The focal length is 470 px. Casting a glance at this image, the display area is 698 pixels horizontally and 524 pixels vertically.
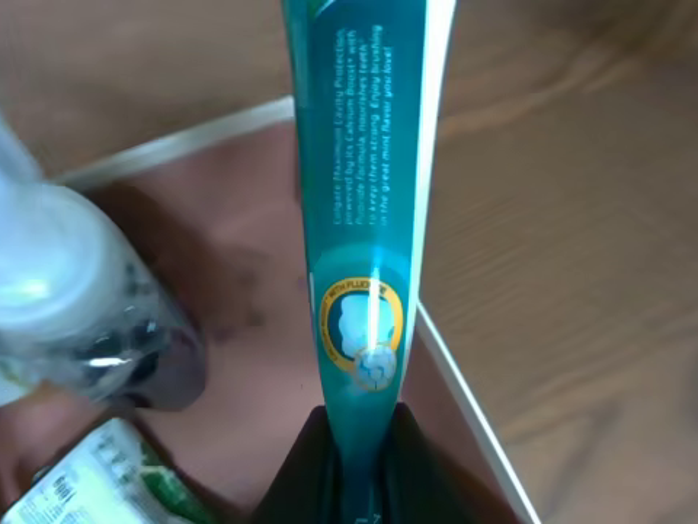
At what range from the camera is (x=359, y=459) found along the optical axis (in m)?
0.072

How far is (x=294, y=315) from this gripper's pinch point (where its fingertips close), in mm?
165

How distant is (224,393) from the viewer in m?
0.239

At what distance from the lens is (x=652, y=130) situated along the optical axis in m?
0.332

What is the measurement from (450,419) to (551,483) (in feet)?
0.316

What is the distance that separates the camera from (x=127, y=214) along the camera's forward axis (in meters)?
0.217

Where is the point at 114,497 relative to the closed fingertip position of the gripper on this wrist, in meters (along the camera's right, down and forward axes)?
(-0.095, 0.062, 0.095)

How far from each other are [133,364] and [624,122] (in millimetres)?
345

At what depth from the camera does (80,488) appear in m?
0.190

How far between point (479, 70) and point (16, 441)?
1.148 ft

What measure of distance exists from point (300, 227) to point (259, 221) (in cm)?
2.3

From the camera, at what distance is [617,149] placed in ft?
1.058

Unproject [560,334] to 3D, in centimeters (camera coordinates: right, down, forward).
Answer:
(12.3, 4.2, 27.4)

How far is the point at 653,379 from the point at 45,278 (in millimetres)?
303

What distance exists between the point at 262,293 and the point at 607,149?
0.251 metres

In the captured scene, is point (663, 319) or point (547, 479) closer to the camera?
point (547, 479)

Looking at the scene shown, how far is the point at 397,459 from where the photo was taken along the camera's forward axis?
0.219ft

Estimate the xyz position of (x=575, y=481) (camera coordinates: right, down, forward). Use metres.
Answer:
(0.120, 0.116, 0.248)

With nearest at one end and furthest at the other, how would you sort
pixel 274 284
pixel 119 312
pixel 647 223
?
1. pixel 119 312
2. pixel 274 284
3. pixel 647 223

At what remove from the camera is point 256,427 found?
23.6cm

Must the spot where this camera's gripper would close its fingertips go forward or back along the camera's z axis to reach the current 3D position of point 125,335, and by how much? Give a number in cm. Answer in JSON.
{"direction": "forward", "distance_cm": 5.4}

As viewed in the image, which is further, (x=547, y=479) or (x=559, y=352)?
(x=559, y=352)

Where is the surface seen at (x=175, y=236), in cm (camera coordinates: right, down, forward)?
(-9.7, -1.4, 26.4)

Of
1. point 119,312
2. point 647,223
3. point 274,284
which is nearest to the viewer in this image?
point 119,312

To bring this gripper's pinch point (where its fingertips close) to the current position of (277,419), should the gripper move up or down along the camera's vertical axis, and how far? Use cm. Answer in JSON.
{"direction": "down", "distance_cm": 4.6}

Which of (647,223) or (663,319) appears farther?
(647,223)

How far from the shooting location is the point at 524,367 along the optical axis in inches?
10.43
